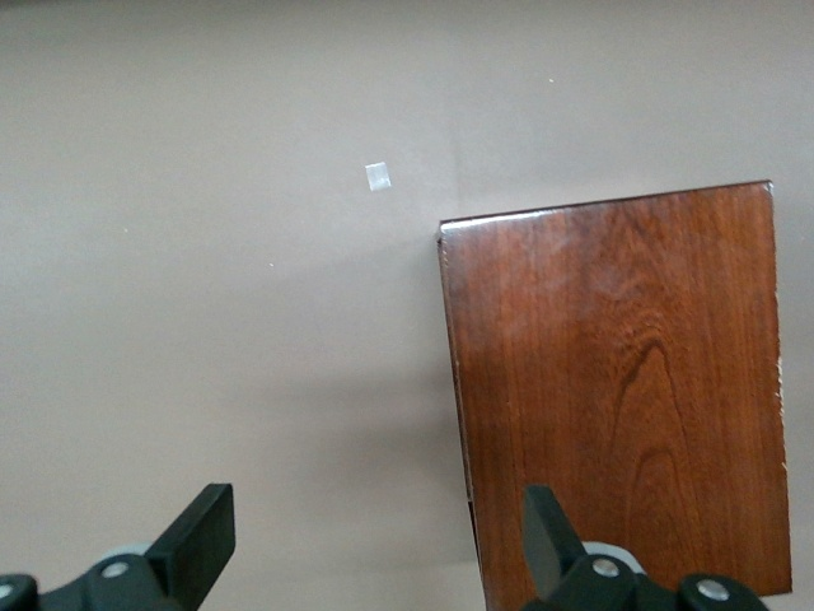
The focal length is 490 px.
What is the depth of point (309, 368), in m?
0.606
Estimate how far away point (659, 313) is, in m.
0.385
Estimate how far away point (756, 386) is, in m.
0.390
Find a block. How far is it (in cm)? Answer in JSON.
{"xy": [614, 346], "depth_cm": 38.8}
